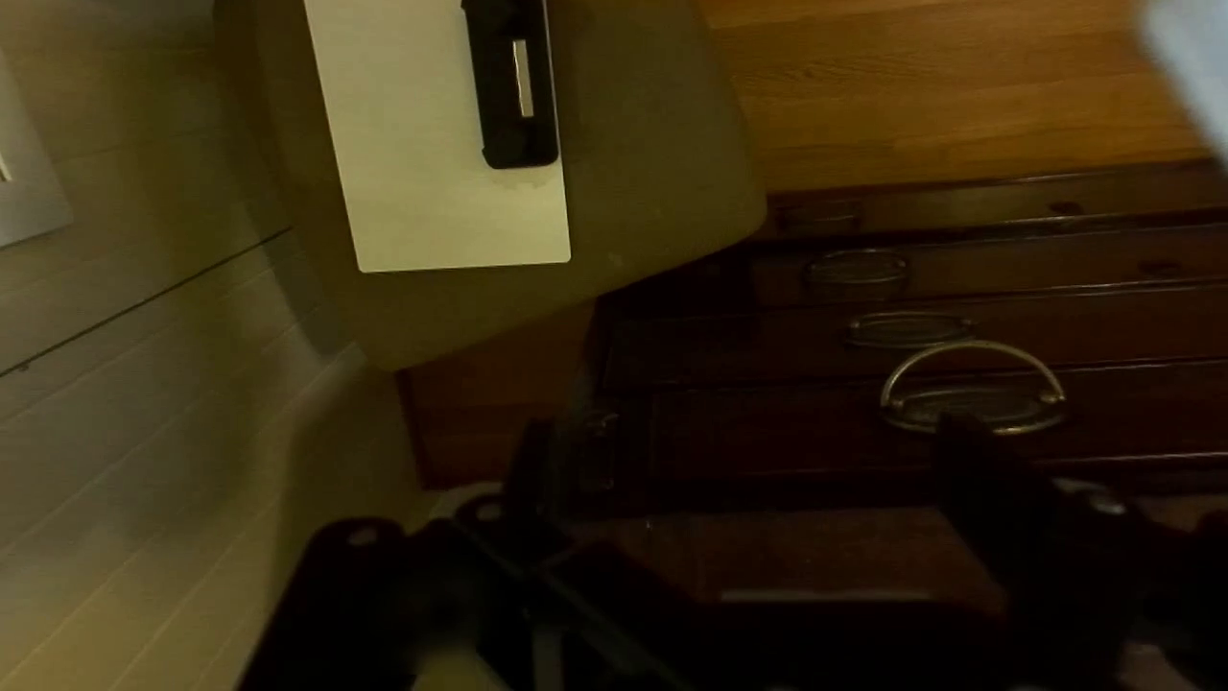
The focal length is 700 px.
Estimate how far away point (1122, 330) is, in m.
0.507
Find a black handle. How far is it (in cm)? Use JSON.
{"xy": [509, 49], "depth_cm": 55.8}
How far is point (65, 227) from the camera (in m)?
0.587
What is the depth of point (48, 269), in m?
0.568
